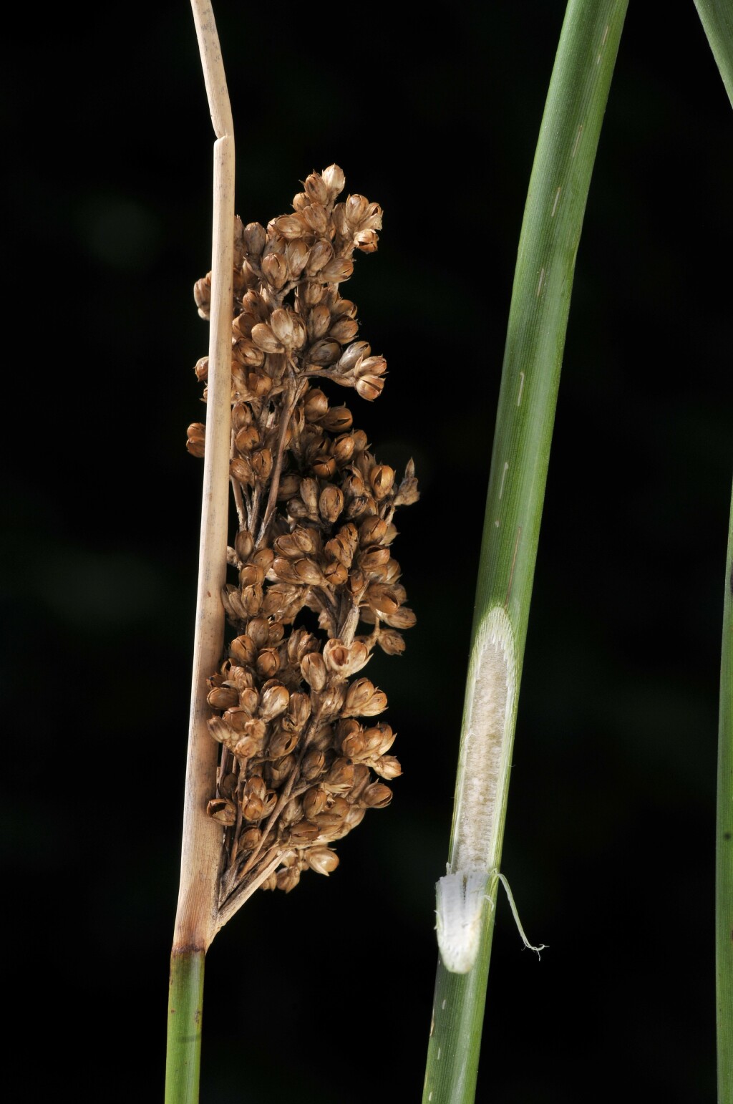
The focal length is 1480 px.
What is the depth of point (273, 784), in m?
0.084
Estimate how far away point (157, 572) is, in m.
0.112
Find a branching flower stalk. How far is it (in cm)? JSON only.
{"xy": [303, 551], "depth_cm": 8.4}
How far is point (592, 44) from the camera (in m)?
0.086
